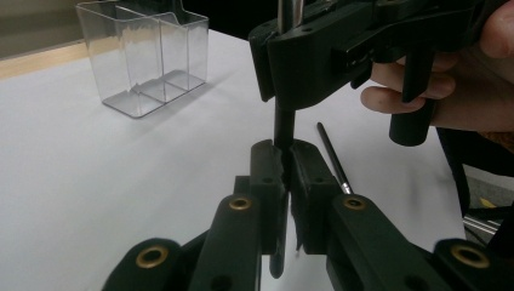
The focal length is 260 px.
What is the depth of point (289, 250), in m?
0.19
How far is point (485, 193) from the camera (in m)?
1.32
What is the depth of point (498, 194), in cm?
132.4
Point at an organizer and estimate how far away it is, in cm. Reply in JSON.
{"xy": [147, 44], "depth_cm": 24.9}
